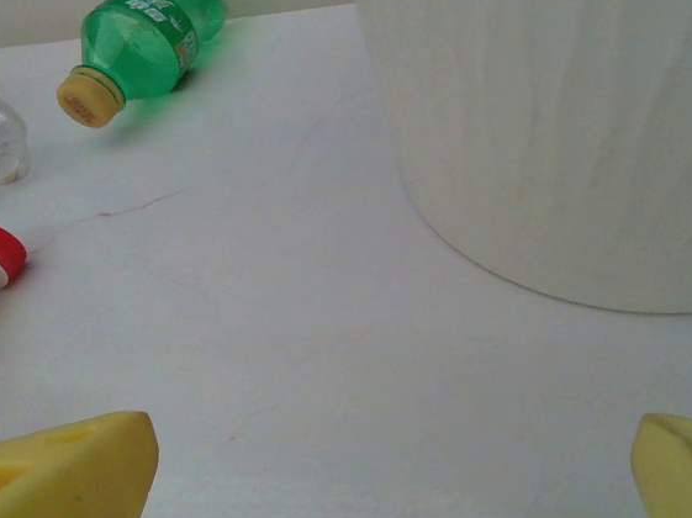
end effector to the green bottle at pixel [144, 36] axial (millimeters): 260
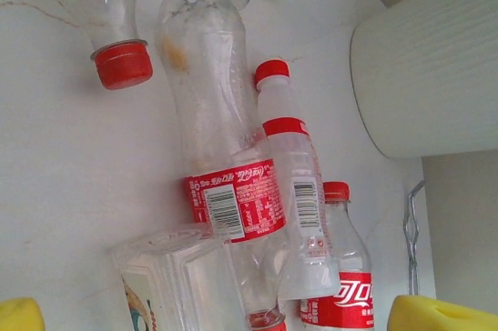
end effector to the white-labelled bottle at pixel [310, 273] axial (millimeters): 134
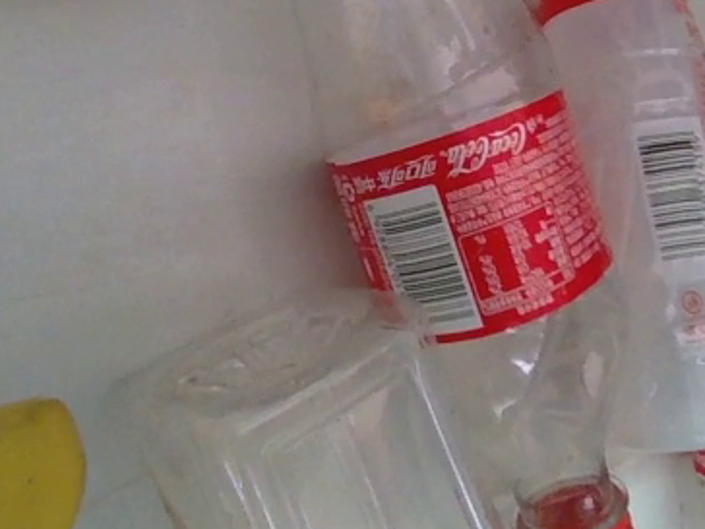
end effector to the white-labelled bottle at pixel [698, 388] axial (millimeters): 86
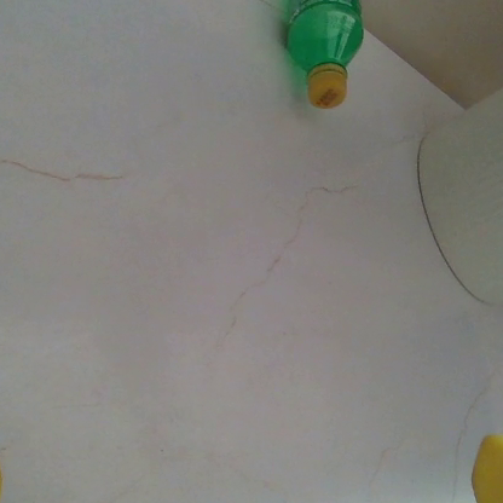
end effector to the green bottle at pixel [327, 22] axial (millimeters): 347
